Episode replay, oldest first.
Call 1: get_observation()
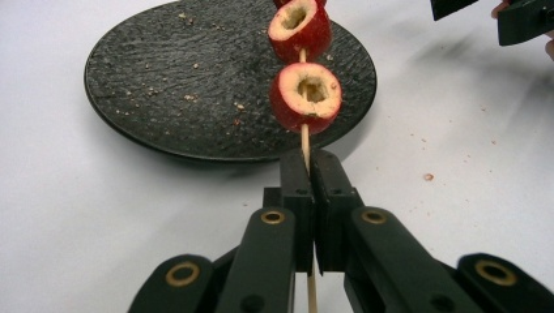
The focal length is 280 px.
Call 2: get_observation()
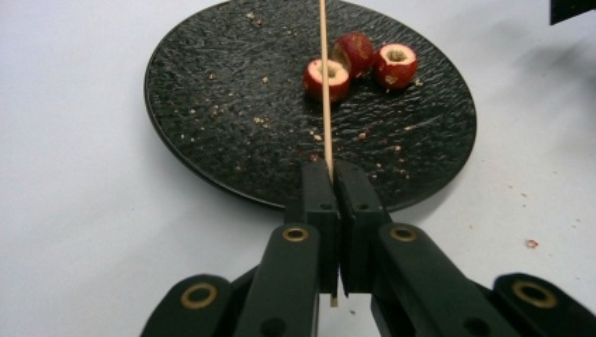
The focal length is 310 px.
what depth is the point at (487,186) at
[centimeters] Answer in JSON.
{"result_cm": 18.8}
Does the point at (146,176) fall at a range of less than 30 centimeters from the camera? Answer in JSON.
{"result": true}
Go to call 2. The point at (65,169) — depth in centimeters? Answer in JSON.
{"result_cm": 16.1}
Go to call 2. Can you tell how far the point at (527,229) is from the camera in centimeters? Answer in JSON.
{"result_cm": 17.2}
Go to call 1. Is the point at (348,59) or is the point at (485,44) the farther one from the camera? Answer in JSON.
{"result": "point at (485,44)"}
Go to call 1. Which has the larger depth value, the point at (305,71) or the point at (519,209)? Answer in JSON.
{"result": "point at (519,209)"}
